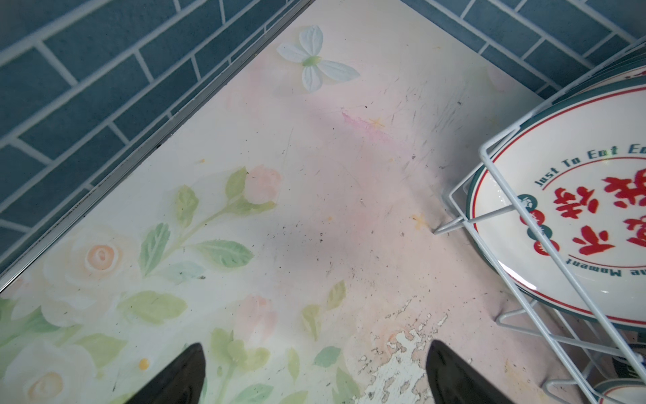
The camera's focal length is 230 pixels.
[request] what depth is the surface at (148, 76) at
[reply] It's about 10.2 in away.
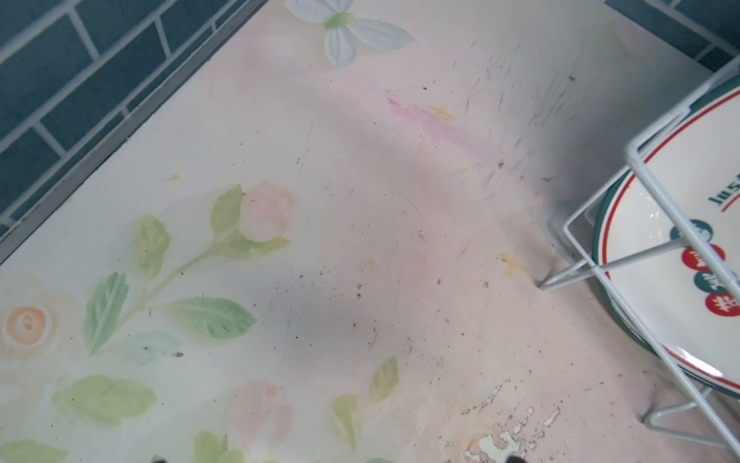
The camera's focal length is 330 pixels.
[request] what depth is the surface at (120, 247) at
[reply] It's about 8.3 in away.
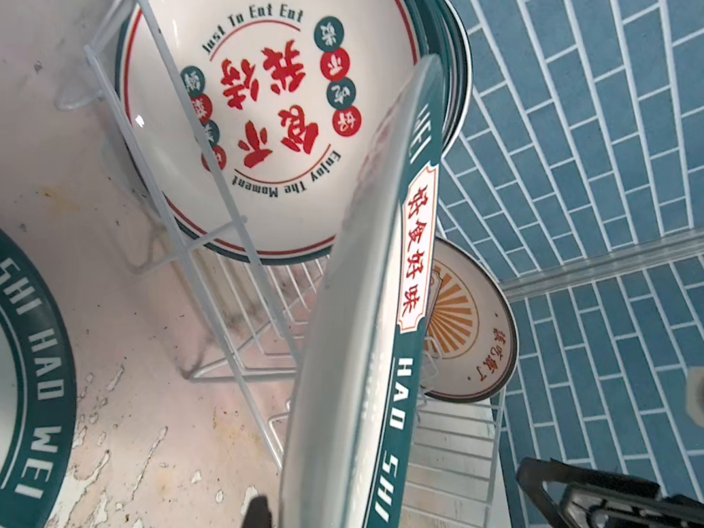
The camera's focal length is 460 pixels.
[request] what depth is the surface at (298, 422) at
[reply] It's about 3.2 in away.
